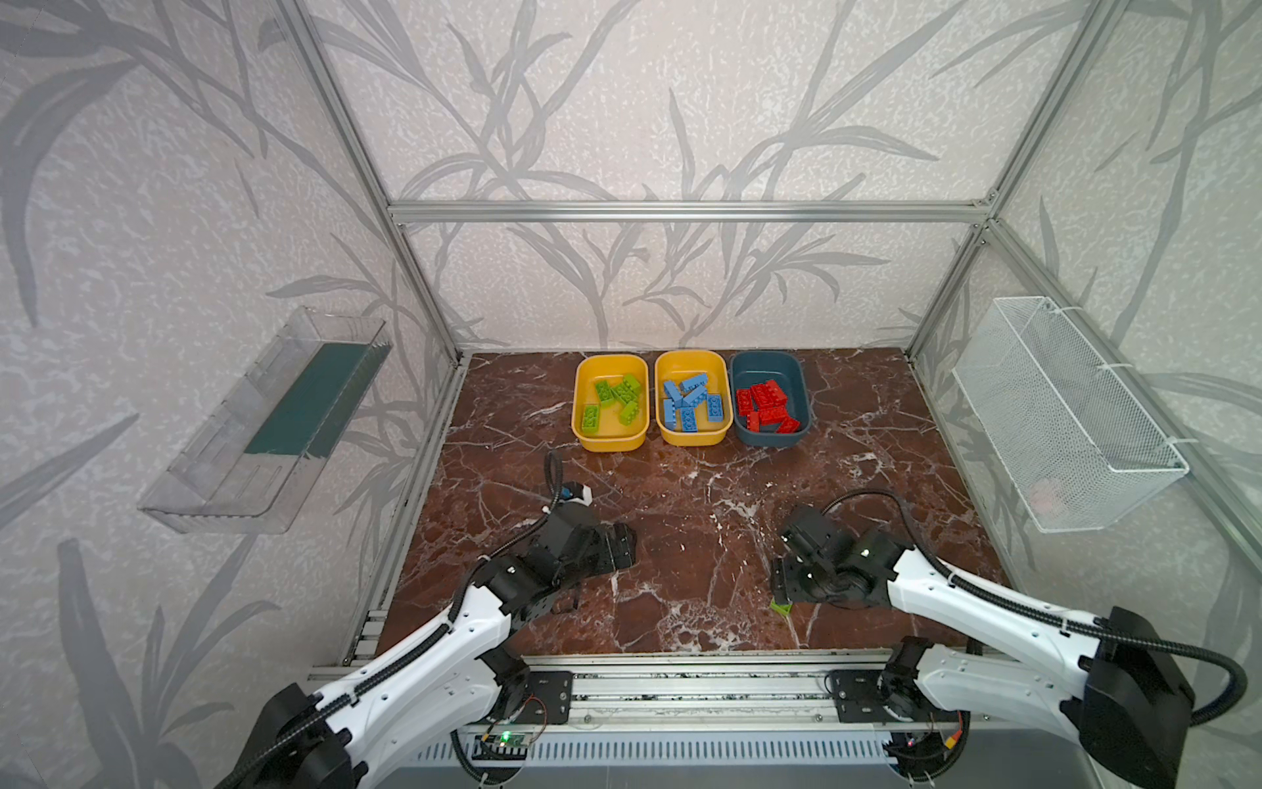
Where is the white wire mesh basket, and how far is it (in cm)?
(1067, 439), 65.8 cm
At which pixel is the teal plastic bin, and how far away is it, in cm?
(793, 382), 113.7 cm
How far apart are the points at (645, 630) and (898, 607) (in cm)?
42.7
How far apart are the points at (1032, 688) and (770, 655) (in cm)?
39.2
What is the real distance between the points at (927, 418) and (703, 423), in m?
0.514
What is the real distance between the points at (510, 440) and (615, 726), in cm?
58.6
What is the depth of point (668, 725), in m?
0.733
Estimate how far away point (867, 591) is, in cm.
57.0
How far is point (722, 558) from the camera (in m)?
0.898
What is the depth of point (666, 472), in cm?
101.3
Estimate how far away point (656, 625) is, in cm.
82.2
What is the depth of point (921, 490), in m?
0.987
